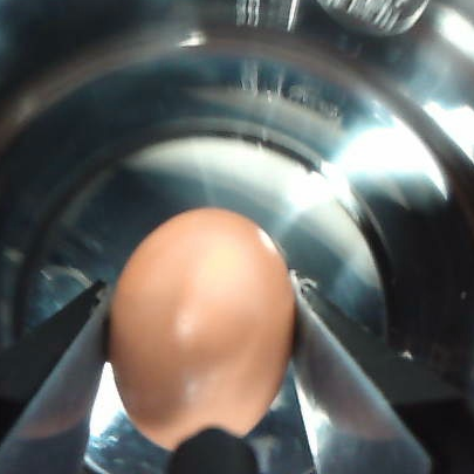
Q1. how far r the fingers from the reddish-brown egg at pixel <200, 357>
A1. 2.1 cm

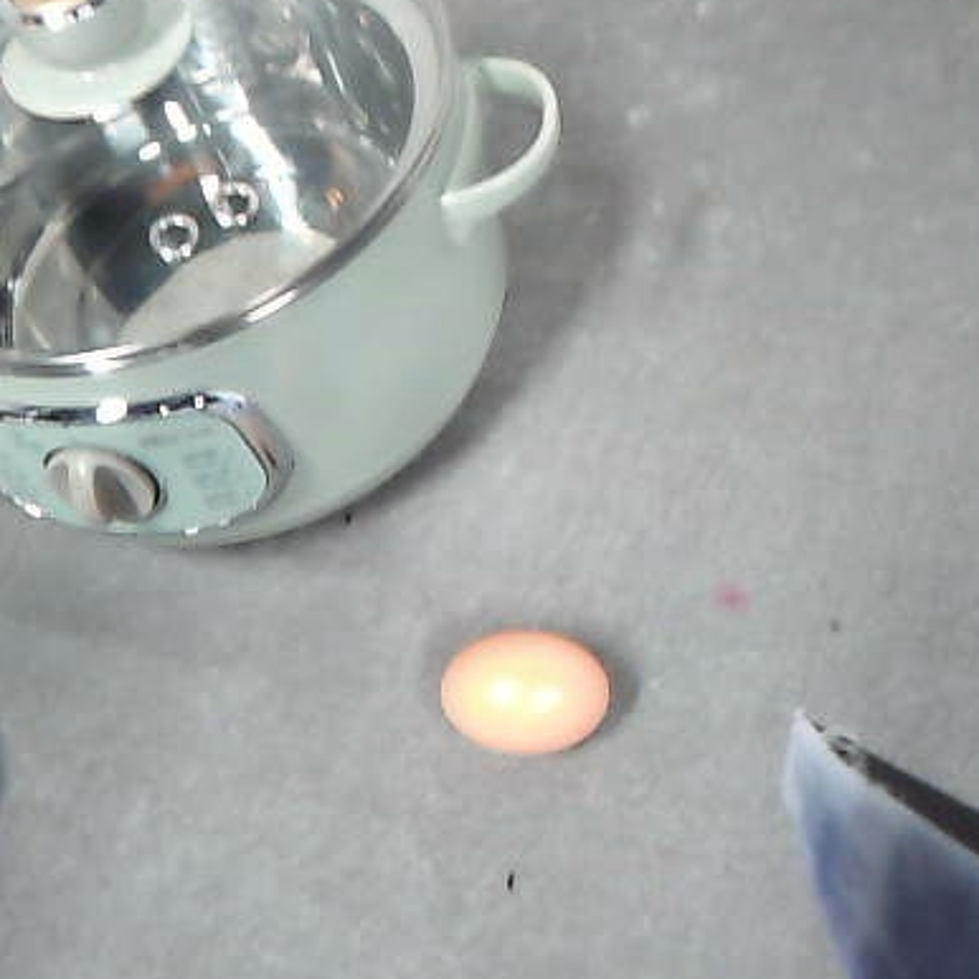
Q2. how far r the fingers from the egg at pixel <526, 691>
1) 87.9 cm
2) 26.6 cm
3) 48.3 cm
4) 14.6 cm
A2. 2) 26.6 cm

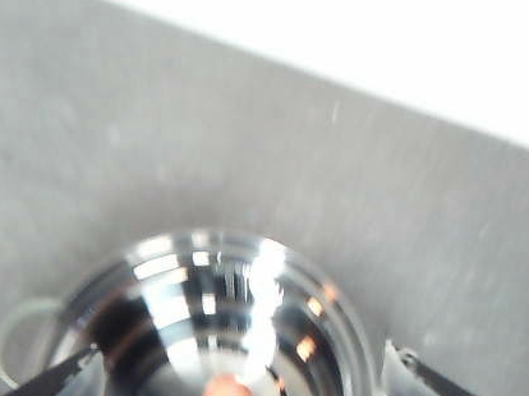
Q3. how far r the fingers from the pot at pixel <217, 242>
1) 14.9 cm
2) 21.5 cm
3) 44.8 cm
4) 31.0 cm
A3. 4) 31.0 cm

